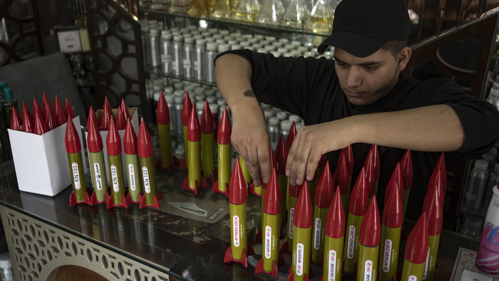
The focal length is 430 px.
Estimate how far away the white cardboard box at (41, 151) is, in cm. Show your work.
Opposite edges: (78, 116), (20, 190)
Real span ~ 29.0 cm
Span in the image = sqrt((78 - 20)**2 + (190 - 116)**2) = 94 px
Distance from the camera = focal length * real span / span in the image = 430 * 29.0 / 94 = 132.7 cm
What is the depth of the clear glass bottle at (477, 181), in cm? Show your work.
Opposite edges: (482, 159), (471, 209)
Real span ~ 23.1 cm
Span in the image = sqrt((482 - 471)**2 + (209 - 159)**2) = 51 px
Distance from the camera = focal length * real span / span in the image = 430 * 23.1 / 51 = 194.8 cm
